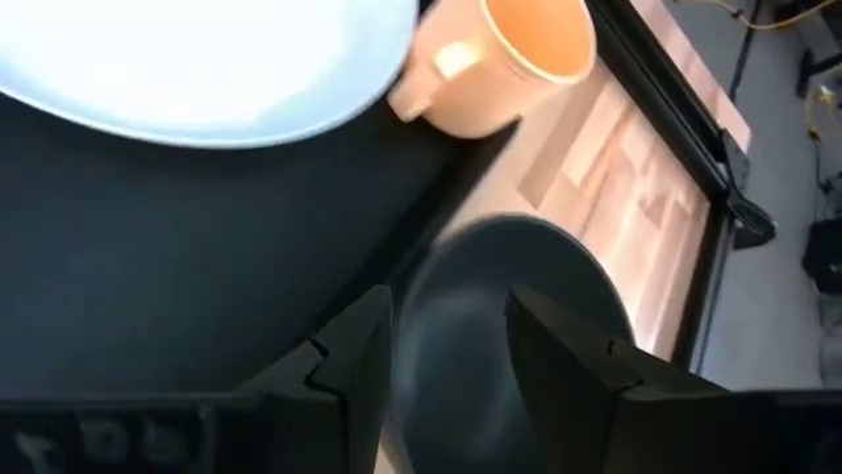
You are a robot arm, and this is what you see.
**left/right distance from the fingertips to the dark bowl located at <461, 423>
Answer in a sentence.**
Relative to the jaws, the side-to-side position of the dark bowl located at <461, 423> is 0.5 in to the right.

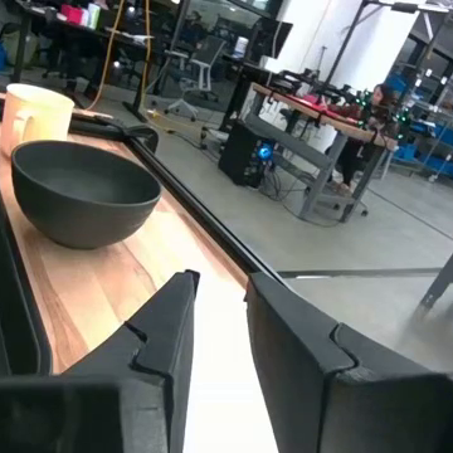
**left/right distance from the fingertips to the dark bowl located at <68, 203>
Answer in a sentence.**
Relative to the jaws, the side-to-side position of the dark bowl located at <68, 203> is 4.5 in to the left.

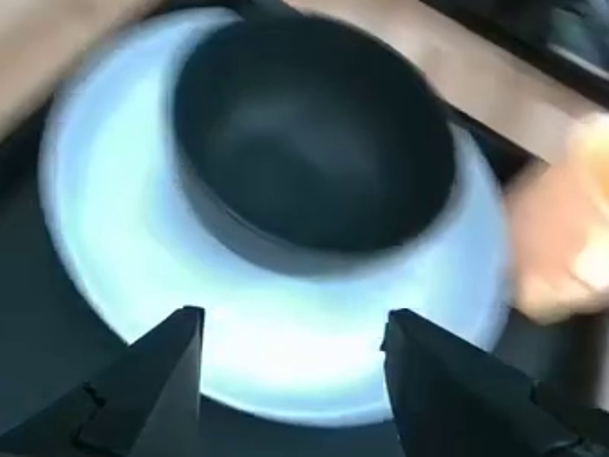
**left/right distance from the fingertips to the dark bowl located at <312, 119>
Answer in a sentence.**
Relative to the jaws, the side-to-side position of the dark bowl located at <312, 119> is 0.9 in to the right.

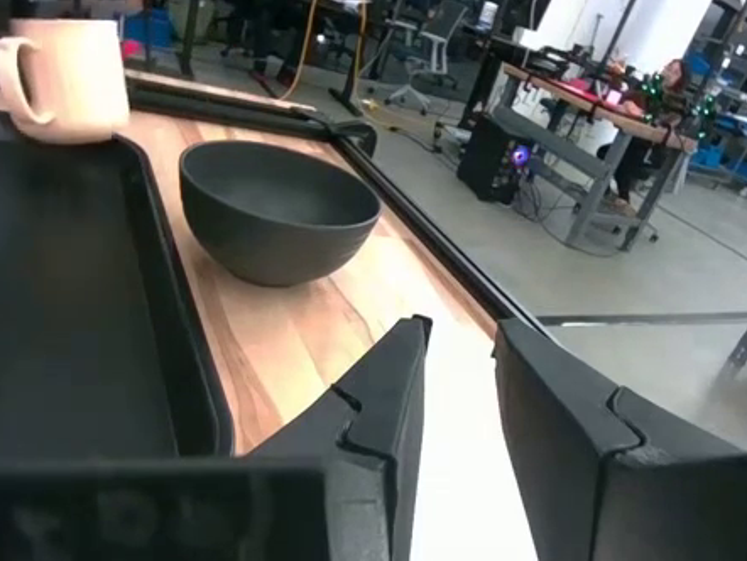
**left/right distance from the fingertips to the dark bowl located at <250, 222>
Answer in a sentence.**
Relative to the jaws, the side-to-side position of the dark bowl located at <250, 222> is 4.6 in to the left.

